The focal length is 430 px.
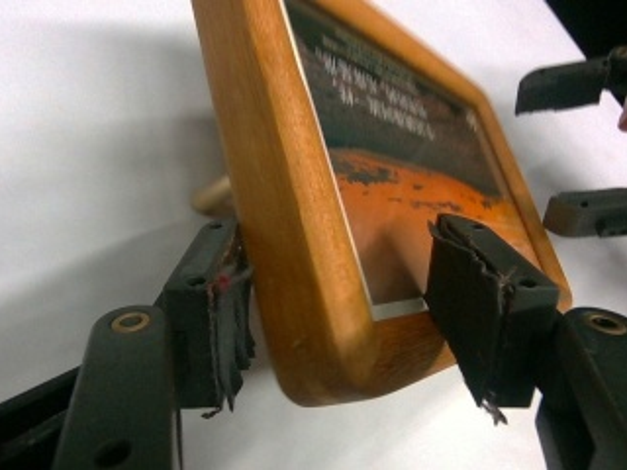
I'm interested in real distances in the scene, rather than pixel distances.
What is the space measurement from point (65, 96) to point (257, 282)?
0.098m

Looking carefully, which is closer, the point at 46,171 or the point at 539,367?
the point at 539,367

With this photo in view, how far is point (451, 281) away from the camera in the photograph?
0.084 meters

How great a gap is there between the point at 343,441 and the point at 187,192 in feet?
0.307

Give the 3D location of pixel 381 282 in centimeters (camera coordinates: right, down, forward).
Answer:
(1.4, 1.0, 8.6)

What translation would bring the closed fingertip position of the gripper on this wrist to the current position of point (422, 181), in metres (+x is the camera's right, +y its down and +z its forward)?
(0.026, -0.024, 0.014)

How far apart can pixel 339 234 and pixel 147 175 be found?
8.3cm

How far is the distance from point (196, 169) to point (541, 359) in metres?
0.115

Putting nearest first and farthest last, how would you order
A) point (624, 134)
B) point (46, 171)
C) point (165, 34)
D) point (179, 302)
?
point (179, 302), point (46, 171), point (165, 34), point (624, 134)

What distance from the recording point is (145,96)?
145mm

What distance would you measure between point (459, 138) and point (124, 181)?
130mm

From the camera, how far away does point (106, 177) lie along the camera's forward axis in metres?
0.126

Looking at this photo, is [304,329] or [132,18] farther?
[132,18]

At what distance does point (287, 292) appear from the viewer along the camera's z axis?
7.5 centimetres

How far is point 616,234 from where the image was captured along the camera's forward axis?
0.581 feet

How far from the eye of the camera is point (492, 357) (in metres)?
0.070

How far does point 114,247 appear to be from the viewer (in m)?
0.119

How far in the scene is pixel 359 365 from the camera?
0.227ft

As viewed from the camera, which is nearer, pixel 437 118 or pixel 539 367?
pixel 539 367

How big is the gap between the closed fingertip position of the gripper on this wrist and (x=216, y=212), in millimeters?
47

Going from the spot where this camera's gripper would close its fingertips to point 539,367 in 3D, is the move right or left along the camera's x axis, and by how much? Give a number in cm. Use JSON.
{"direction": "right", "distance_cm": 3.0}

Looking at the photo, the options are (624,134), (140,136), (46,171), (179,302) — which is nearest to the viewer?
(179,302)

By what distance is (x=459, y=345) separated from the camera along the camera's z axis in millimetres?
82

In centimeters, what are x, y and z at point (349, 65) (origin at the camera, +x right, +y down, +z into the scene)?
(1.0, -4.8, 12.0)

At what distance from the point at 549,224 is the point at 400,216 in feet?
0.366

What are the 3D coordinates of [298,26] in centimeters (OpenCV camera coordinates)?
(-0.4, -5.2, 10.5)

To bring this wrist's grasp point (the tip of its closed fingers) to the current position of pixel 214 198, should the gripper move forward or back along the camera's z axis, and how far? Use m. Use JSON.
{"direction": "forward", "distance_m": 0.019}
